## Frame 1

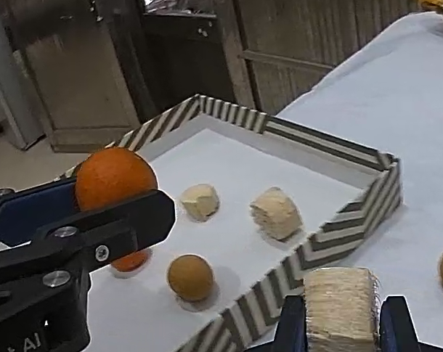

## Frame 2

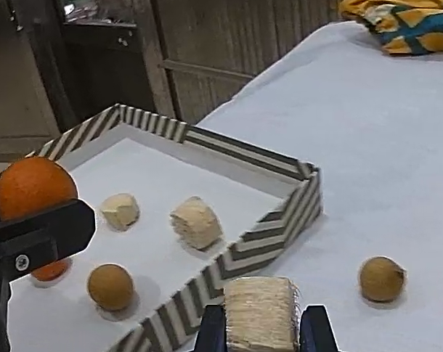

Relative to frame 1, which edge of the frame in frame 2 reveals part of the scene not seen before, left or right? right
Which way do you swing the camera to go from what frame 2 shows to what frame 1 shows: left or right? left
